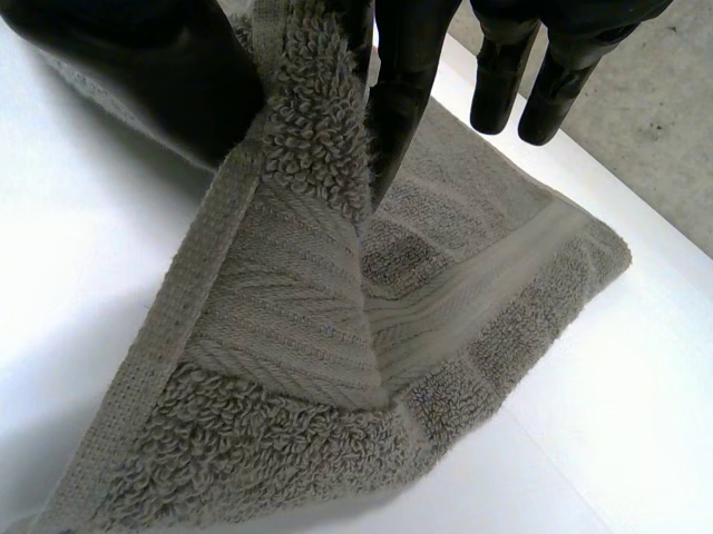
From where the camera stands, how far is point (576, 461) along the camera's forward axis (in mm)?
198

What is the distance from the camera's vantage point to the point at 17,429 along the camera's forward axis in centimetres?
11.3

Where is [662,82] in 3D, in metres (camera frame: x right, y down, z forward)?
(0.400, -0.233, 0.561)

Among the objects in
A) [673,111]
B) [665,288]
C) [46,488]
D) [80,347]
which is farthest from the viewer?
[673,111]

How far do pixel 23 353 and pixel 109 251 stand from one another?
4.3 centimetres

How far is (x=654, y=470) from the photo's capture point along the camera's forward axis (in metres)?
0.220

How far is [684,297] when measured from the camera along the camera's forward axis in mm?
411

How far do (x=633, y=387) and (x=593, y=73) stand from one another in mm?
515

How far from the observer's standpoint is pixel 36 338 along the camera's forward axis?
0.128m

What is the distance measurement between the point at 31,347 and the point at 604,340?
295 mm

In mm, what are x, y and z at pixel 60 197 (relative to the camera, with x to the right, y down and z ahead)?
(-108, -24, 160)

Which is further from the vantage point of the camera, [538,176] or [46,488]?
[538,176]

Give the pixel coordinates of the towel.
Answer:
[302, 334]

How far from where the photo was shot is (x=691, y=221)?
0.576 m

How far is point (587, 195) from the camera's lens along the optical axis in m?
0.483

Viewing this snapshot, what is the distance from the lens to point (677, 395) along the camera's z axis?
10.93 inches

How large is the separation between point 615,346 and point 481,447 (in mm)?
159

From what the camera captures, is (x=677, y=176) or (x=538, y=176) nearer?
(x=538, y=176)
